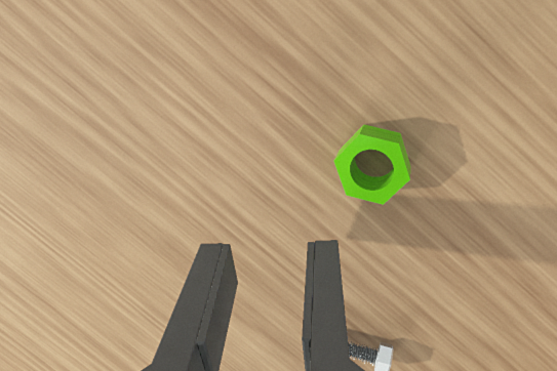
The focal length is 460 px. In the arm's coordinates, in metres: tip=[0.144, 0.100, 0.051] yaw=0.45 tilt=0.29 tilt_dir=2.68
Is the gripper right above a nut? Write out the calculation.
Nut: pixel (367, 182)
Where the gripper would land: (293, 223)
Error right in the image: about 0.026 m
Error up in the image: about 0.019 m
Image right, in the arm's axes = (cos(yaw), sin(yaw)) = (cos(0.45), sin(0.45)) = (0.900, 0.435)
Image up, in the arm's axes = (-sin(yaw), cos(yaw)) = (-0.435, 0.900)
Move = error right * image right + error up * image up = 0.026 * (0.900, 0.435) + 0.019 * (-0.435, 0.900) = (0.015, 0.028) m
Goal = tip + move = (0.144, 0.100) + (0.015, 0.028) = (0.159, 0.128) m
Length of the move = sqrt(0.015^2 + 0.028^2) = 0.032 m
Lined up (within 0.02 m)? 0.032 >= 0.02, so no
